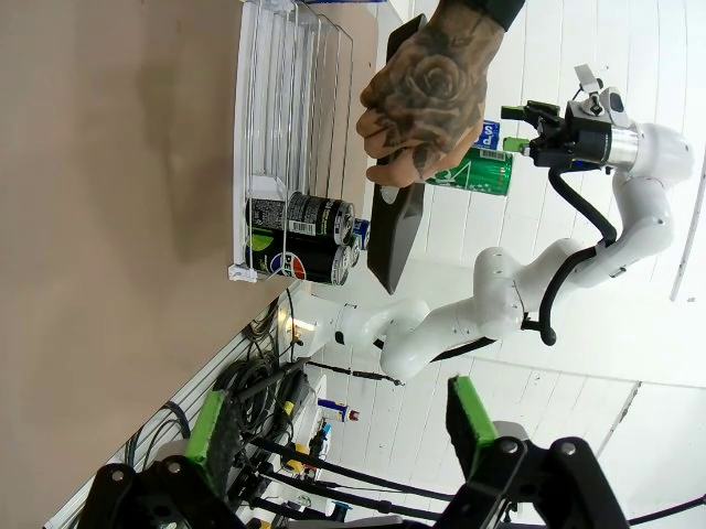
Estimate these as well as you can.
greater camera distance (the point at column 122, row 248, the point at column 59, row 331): The point at column 122, row 248
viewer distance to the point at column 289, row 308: 107.8 cm
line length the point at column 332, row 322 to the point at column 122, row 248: 79.3 cm
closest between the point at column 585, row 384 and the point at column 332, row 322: The point at column 332, row 322
